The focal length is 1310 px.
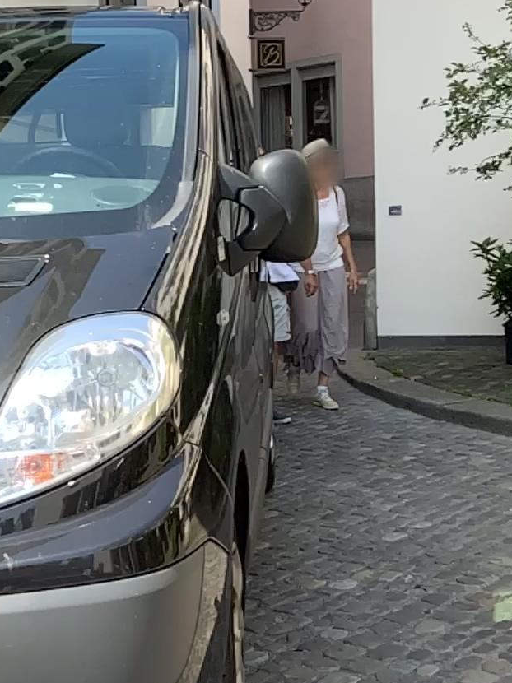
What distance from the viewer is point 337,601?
429cm

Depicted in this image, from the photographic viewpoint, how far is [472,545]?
16.1 ft

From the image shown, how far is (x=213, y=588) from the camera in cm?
250

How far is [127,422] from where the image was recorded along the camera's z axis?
2.62 m

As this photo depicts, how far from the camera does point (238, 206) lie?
3.23 m

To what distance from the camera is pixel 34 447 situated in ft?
8.19
